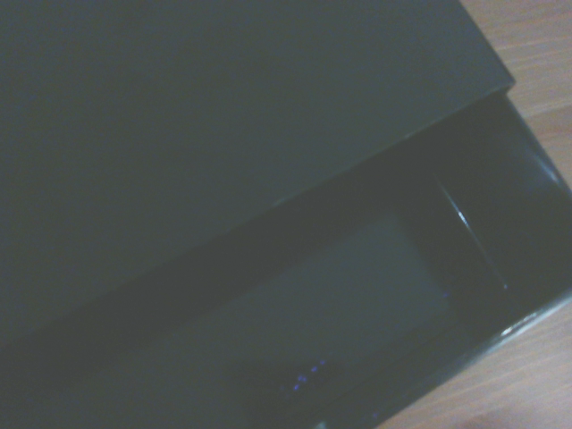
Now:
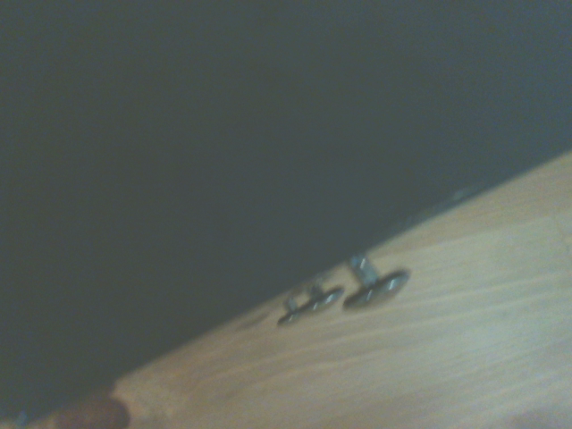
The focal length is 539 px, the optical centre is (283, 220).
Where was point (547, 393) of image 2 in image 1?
[501, 384]
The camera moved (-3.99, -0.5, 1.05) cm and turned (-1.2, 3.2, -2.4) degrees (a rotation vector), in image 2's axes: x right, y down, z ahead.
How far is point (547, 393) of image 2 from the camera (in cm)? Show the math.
Match in image 1: (501, 384)
Lens distortion: small
With the camera's turn undone = (501, 384) rotated by (1.2, -3.2, 2.4) degrees = (459, 377)
Parallax in x = 459 − 547 = -88 px
Pixels from centre = 459 − 283 = 176 px
Depth = (focal length × move right − pixels from centre × move ahead) / parallax = (539 × (-3.99) − 176 × 1.05) / (-88) = (-2150.61 − 184.8) / (-88) = -2335.41 / (-88) = 26.5 cm
